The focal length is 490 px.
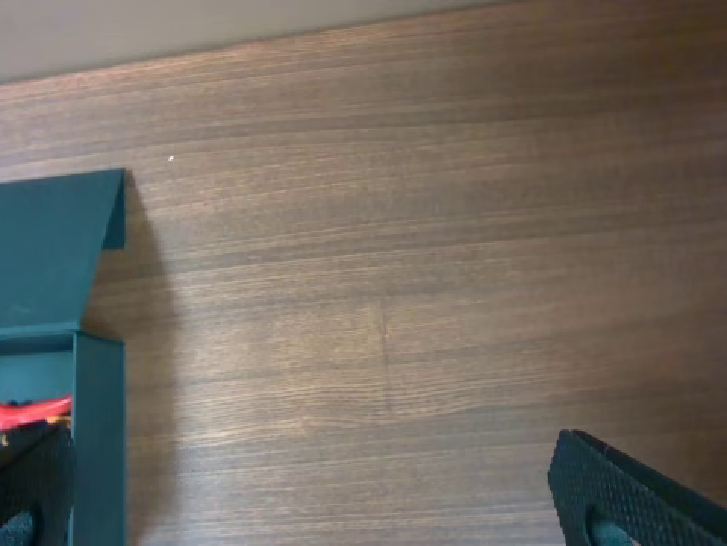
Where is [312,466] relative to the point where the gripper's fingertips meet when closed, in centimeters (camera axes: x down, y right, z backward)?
(12.3, -3.2, -30.3)

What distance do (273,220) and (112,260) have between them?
0.500 ft

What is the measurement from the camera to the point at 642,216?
465 mm

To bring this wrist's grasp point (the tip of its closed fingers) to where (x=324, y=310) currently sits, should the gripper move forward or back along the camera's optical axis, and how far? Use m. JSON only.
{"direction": "forward", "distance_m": 0.335}

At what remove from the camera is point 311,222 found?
449 millimetres

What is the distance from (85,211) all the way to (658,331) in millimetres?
504

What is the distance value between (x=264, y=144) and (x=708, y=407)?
442mm

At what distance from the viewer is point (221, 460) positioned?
39.4 centimetres

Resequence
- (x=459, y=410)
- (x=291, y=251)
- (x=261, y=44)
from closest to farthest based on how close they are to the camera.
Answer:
(x=459, y=410) → (x=291, y=251) → (x=261, y=44)

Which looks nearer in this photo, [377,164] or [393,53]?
[377,164]

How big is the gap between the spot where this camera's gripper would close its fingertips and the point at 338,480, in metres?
0.329

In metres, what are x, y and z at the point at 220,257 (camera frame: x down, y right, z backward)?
(-0.014, -0.131, -0.437)

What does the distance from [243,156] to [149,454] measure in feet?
0.913

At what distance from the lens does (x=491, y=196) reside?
1.521 ft

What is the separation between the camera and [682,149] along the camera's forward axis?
0.484 m

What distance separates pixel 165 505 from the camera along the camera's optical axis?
38.3cm

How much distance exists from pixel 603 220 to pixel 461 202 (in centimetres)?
12.7

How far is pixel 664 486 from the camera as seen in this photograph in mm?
74

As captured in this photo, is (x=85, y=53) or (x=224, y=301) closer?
(x=224, y=301)

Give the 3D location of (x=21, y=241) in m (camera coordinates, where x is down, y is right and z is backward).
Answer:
(-0.026, -0.289, -0.387)

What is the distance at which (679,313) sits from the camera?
44.5 centimetres

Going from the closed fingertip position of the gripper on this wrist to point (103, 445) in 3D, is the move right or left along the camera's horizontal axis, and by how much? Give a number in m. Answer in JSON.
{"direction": "left", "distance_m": 0.189}

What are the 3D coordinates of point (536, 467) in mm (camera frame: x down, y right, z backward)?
(156, 137, -406)

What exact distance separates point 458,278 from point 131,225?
304mm

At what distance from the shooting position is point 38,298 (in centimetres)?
34.9

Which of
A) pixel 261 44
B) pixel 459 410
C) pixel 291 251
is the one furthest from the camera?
pixel 261 44
